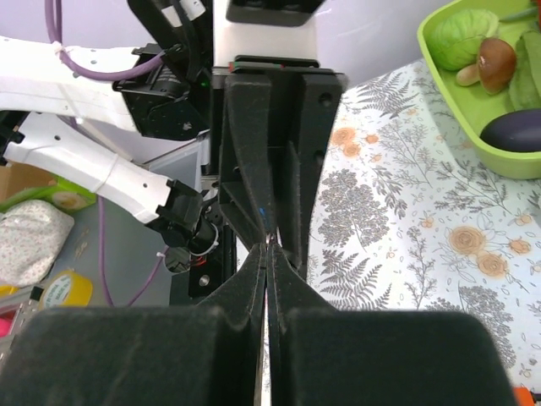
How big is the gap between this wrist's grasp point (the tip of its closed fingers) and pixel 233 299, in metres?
0.067

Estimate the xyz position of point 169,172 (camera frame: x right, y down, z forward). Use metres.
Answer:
(-0.242, -0.083, 0.793)

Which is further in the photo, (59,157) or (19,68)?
(59,157)

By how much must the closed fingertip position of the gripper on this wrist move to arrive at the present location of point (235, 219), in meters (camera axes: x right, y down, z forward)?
(-0.022, -0.011, 0.074)

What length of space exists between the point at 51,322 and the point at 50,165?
0.458 meters

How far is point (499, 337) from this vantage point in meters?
0.353

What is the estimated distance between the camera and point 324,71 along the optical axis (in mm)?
179

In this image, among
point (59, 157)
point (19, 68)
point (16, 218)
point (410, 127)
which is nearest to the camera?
point (19, 68)

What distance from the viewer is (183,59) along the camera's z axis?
258 millimetres

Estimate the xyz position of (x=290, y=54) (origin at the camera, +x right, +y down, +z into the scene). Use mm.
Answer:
(11, -82, 179)

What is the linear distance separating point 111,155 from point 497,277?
510 millimetres

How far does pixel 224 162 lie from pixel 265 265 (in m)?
0.110

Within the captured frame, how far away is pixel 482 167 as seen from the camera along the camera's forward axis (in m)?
0.460

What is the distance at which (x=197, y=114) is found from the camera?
277 mm

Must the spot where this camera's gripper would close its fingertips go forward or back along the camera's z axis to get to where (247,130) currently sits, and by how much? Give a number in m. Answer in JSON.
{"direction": "forward", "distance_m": 0.025}

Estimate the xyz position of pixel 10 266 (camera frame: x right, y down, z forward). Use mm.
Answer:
(-594, 135, 749)

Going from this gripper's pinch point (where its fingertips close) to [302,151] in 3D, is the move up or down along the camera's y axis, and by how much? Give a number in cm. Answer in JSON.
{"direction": "up", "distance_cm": 5.0}

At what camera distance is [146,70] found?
11.11 inches

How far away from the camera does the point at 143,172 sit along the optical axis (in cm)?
47.8

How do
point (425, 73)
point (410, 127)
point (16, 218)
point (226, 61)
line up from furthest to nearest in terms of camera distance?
point (16, 218) → point (425, 73) → point (410, 127) → point (226, 61)

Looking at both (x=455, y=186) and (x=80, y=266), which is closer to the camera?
(x=455, y=186)

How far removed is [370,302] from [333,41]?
0.487 meters

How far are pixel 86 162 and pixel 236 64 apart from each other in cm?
33.5

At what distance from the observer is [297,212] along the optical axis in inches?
7.39

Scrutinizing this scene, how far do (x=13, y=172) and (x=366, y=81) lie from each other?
896 millimetres

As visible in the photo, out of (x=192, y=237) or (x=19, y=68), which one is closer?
(x=19, y=68)

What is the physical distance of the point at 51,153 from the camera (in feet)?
1.302
